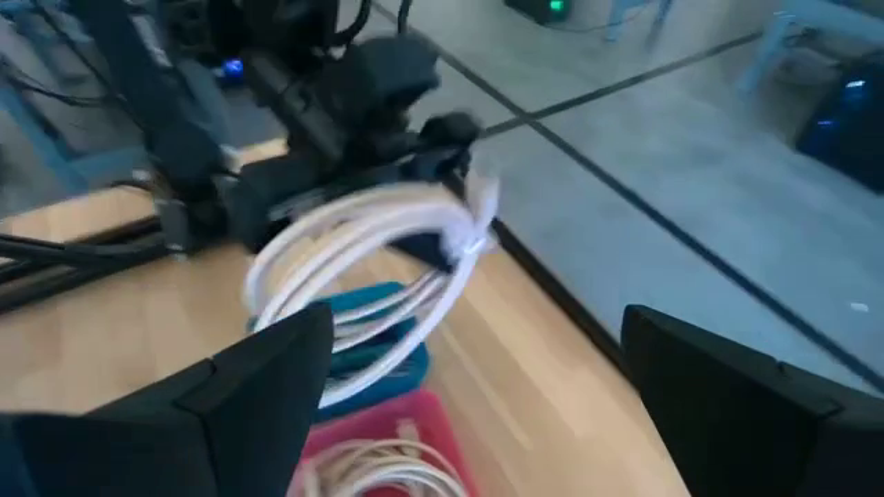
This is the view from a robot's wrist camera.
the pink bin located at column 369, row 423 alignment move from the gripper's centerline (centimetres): 8.3 left, 27.4 down
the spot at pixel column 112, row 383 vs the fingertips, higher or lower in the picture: lower
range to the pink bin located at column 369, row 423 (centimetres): 45.6
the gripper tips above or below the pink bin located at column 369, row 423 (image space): above
